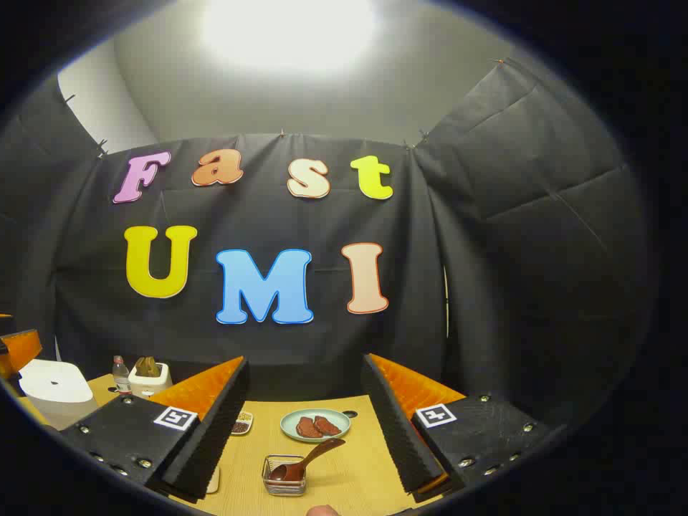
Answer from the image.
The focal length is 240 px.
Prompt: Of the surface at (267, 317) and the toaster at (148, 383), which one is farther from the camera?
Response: The surface at (267, 317) is farther.

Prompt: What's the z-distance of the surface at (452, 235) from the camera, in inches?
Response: 35.6in or so.

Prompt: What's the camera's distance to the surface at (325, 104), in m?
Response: Maybe 1.663m.

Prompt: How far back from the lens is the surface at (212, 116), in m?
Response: The depth is 1.648m.

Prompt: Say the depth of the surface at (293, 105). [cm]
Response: Roughly 165.5cm from the viewpoint.

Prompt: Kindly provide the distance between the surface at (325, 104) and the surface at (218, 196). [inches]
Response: About 63.1in.

